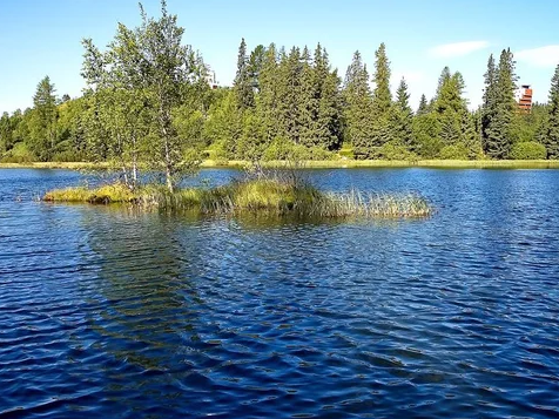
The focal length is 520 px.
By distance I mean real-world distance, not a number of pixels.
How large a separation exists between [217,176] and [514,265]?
184 feet

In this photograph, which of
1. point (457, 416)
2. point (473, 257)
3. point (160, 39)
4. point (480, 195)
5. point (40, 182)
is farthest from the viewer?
point (40, 182)

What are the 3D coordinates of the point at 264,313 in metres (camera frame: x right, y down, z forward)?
(-0.36, 2.54, 12.73)

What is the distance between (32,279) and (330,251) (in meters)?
10.8

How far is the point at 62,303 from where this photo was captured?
535 inches

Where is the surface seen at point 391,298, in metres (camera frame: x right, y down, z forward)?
(3.00, 2.39, 14.15)

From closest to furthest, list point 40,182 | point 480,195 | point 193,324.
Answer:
point 193,324
point 480,195
point 40,182

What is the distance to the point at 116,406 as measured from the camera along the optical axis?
26.3ft

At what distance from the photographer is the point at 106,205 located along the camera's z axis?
38.4 m

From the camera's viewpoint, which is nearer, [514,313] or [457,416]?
[457,416]

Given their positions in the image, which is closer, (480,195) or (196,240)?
(196,240)

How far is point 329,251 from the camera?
68.3 feet

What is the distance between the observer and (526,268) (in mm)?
18324

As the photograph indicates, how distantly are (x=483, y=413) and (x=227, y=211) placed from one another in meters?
26.3

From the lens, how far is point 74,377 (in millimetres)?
9054

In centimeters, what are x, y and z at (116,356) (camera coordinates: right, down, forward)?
(-317, 286, 1008)

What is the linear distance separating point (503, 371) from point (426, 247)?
41.1ft

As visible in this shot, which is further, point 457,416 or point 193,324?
point 193,324

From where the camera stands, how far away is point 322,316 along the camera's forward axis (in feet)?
41.3

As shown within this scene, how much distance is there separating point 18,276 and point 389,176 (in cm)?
6236

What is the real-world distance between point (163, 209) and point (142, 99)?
8432mm

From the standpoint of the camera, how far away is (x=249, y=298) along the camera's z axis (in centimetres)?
1411

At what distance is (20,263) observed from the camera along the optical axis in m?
18.4
